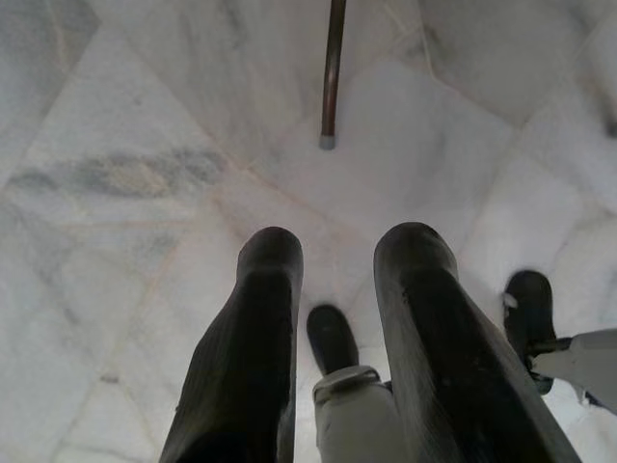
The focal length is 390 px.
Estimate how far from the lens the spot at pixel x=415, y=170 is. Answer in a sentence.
In this image, the depth of the spot at pixel x=415, y=170 is roughly 24.6 in.

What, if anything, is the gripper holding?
The gripper is not holding anything between its fingers.

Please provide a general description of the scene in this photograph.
The photograph looks down on a pale marble floor with grey patches and tan seams. Two dark gripper fingers extend upward from the bottom edge, and dark shoes with light-coloured legwear are visible beneath and to the right of them. A thin brown rod with a grey tip enters from the top edge.

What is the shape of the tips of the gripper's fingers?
Rounded and blunt.

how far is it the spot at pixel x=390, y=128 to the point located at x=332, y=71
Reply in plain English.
Straight-line distance, the spot at pixel x=390, y=128 to the point located at x=332, y=71: 5.6 in.

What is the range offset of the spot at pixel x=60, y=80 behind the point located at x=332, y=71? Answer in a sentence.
Measured from the camera, the spot at pixel x=60, y=80 sits behind the point located at x=332, y=71 by 4.7 in.

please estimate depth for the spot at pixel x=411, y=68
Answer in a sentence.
The spot at pixel x=411, y=68 has a depth from the camera of 24.8 in.

